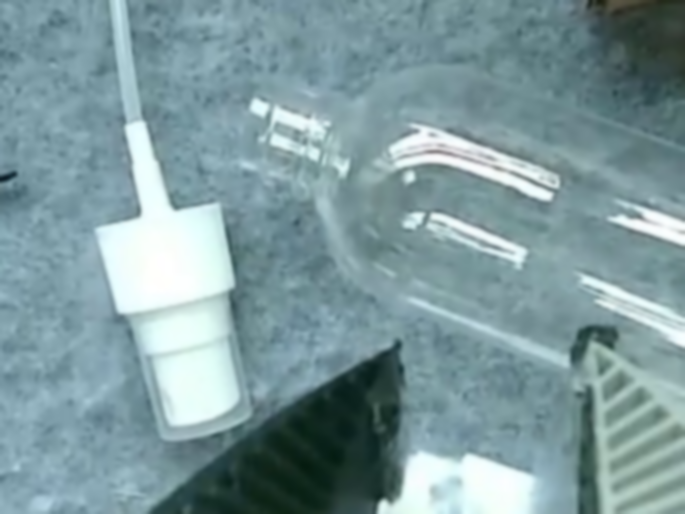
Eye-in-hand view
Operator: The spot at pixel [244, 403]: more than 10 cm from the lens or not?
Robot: yes
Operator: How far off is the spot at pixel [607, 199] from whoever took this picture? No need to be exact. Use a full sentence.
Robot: The estimated depth of the spot at pixel [607, 199] from the camera is 17 cm.
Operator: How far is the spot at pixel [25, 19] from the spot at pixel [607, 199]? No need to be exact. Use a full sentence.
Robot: The spot at pixel [25, 19] and the spot at pixel [607, 199] are 12 cm apart.
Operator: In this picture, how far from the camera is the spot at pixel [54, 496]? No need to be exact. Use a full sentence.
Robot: The spot at pixel [54, 496] is at a depth of 20 cm.
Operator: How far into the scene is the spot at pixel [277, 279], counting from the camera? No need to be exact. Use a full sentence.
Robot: In camera coordinates, the spot at pixel [277, 279] has a depth of 18 cm.
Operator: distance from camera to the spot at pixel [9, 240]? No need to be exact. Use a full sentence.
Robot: The spot at pixel [9, 240] lies at roughly 19 cm from the camera.
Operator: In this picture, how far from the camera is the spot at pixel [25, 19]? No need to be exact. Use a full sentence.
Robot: The scene depth at the spot at pixel [25, 19] is 19 cm.
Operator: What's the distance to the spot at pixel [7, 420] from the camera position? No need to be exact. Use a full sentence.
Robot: The depth of the spot at pixel [7, 420] is 20 cm.
